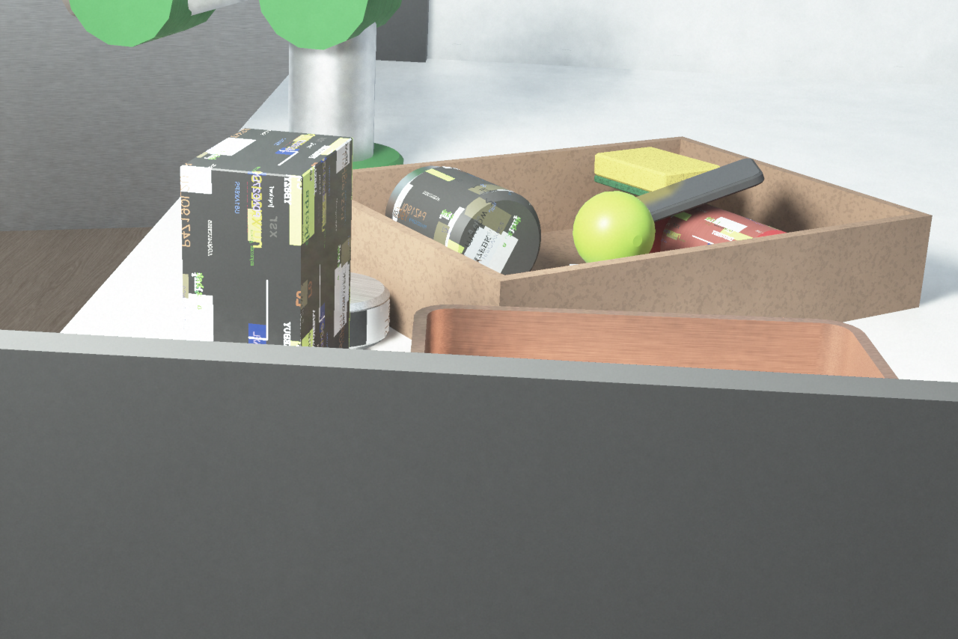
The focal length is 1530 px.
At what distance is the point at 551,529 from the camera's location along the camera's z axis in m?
0.57

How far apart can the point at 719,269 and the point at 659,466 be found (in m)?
0.53

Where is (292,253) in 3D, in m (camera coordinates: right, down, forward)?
(-0.096, -0.034, 0.784)

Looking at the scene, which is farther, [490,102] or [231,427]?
[490,102]

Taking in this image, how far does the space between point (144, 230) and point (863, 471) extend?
415.9 centimetres

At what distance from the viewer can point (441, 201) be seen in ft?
3.78

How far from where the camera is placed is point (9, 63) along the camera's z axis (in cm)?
432.5

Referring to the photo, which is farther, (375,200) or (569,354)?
(375,200)

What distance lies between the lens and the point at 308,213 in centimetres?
79.0

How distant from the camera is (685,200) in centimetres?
118.5

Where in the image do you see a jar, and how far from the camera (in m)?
(469, 217), 1.128 m

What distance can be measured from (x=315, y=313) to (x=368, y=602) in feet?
0.87

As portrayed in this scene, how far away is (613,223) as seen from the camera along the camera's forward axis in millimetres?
1108

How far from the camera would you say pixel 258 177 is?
2.542ft

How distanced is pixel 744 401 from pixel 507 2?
5.573ft

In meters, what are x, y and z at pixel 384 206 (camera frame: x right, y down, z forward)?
(-0.078, -0.092, 1.255)

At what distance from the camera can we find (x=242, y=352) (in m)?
0.57
